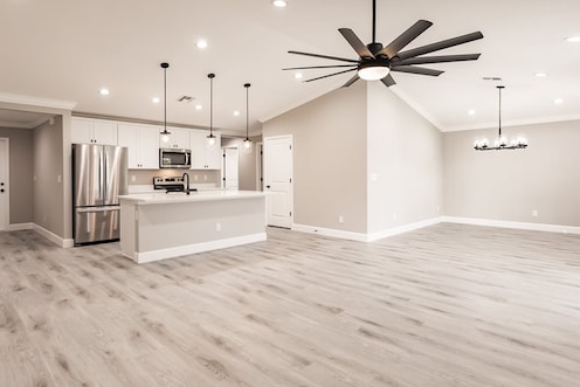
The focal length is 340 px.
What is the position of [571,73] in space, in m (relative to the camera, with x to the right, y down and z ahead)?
(4.05, -1.76, 5.33)

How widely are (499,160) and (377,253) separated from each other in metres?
5.03

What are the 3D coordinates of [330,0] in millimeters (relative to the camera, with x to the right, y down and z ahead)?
(388, -1905, 3378)

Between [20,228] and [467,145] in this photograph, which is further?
[467,145]

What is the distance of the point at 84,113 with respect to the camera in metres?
6.31

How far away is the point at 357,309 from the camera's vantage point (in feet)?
11.1

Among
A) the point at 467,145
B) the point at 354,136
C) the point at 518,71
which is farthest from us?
the point at 467,145

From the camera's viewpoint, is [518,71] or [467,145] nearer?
[518,71]

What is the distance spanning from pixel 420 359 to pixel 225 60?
438 cm

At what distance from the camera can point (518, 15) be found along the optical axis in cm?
358

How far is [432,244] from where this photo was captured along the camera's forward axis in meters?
6.46

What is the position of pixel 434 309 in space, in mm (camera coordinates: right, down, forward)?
(1352, 1093, 3439)

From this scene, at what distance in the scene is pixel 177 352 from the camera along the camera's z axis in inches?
96.8

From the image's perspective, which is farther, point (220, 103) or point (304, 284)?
point (220, 103)

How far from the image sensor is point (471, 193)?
9.15 metres

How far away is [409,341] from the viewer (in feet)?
9.06

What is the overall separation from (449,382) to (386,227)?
491 cm

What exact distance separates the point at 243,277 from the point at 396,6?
341 centimetres

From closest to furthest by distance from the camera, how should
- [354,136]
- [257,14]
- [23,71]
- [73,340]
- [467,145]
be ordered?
[73,340] < [257,14] < [23,71] < [354,136] < [467,145]

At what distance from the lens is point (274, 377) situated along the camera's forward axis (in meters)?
2.23

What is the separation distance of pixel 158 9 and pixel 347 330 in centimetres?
368

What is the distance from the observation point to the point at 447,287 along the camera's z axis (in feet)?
13.5

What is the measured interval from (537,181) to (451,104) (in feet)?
8.92
